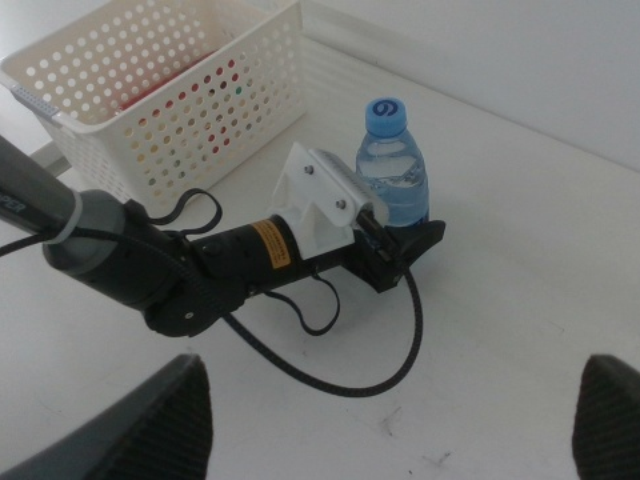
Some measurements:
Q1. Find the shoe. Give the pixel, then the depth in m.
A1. I can't answer that: there isn't a shoe in the photo.

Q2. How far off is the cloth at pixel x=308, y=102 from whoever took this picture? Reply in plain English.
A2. I can't tell, because I don't see any cloth.

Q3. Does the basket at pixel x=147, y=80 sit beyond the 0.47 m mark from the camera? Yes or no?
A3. Yes.

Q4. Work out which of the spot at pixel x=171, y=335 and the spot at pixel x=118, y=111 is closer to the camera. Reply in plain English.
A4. For the spot at pixel x=171, y=335 versus the spot at pixel x=118, y=111, closer to the camera is the spot at pixel x=171, y=335.

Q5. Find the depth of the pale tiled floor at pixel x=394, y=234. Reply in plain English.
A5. I can't tell, because I don't see any pale tiled floor.

